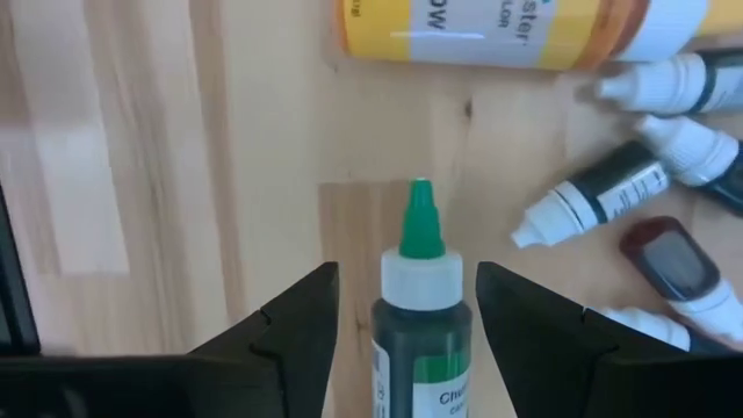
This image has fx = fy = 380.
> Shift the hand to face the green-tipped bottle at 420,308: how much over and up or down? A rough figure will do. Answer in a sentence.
Relative to where the gripper currently aims, the green-tipped bottle at 420,308 lies 0 cm to the right and 1 cm down.
